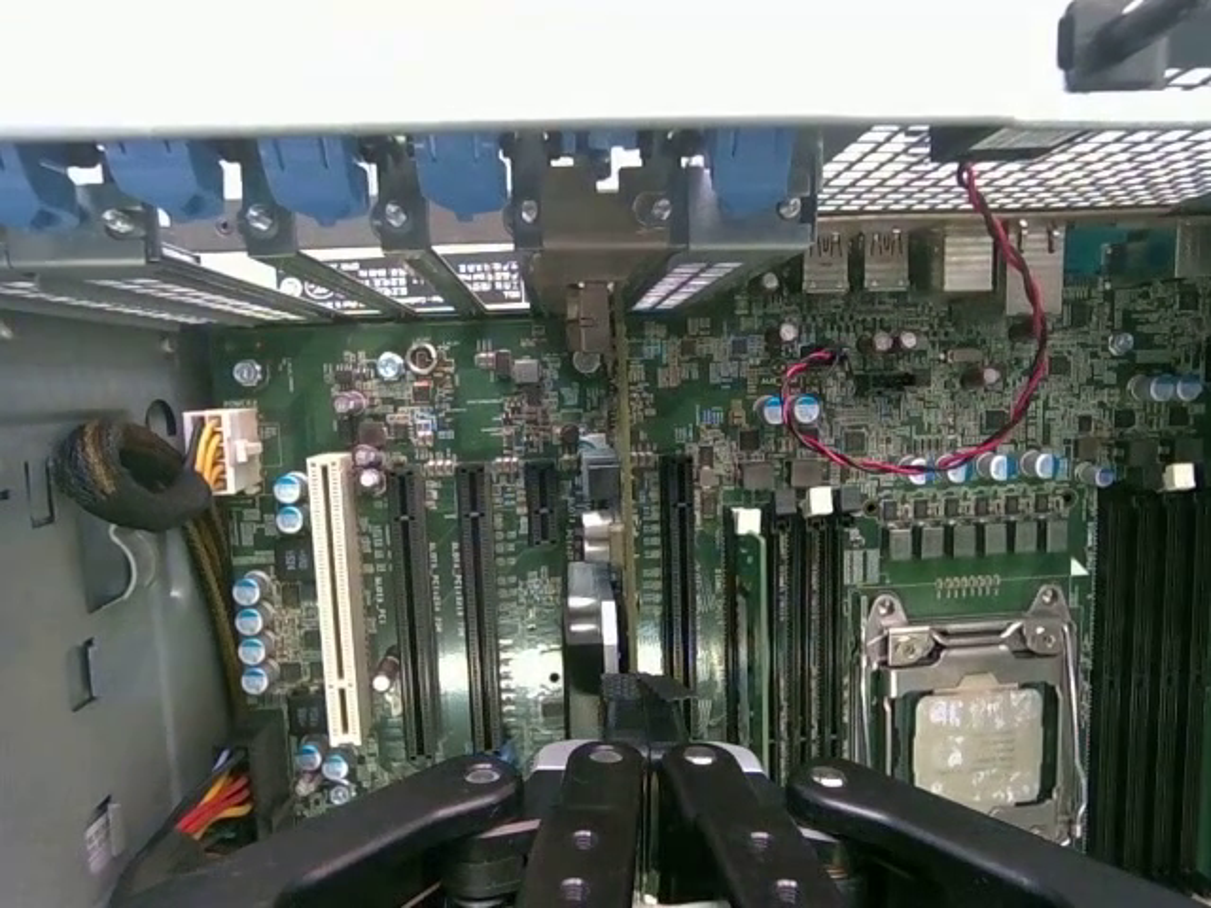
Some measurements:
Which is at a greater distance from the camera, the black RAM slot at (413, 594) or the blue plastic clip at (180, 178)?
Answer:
The black RAM slot
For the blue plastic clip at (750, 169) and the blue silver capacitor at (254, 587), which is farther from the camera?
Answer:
The blue silver capacitor
